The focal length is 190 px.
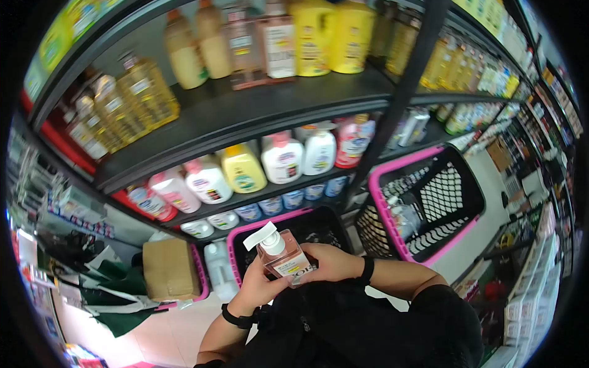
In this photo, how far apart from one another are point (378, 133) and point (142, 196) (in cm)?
79.8

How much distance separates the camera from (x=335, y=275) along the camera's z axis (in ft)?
1.14

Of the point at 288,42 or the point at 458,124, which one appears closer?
the point at 288,42

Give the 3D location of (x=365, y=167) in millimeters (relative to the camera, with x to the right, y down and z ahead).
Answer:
(290, -69, 749)

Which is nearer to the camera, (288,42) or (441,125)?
(288,42)

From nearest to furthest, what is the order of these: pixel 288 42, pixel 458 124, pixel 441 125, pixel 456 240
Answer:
pixel 288 42
pixel 456 240
pixel 458 124
pixel 441 125

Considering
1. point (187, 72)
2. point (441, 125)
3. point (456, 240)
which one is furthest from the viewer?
point (441, 125)

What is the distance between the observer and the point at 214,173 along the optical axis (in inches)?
19.81

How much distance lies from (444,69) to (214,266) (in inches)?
50.37

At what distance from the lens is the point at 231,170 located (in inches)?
20.41

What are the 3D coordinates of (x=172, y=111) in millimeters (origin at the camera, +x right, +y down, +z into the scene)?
(-290, -169, 361)

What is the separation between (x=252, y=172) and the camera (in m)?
0.57

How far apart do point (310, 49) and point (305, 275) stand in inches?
19.11

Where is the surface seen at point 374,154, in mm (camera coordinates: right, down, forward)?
(302, -112, 668)

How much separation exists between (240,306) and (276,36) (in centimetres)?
53.6

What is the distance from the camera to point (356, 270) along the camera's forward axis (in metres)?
0.35

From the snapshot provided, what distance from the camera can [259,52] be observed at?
0.33 metres

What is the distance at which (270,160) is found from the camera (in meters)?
0.55

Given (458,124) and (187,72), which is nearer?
(187,72)

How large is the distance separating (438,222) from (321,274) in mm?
858

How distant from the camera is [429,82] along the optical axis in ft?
1.34

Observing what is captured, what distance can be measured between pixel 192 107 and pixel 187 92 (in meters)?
0.05

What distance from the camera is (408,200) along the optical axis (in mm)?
959
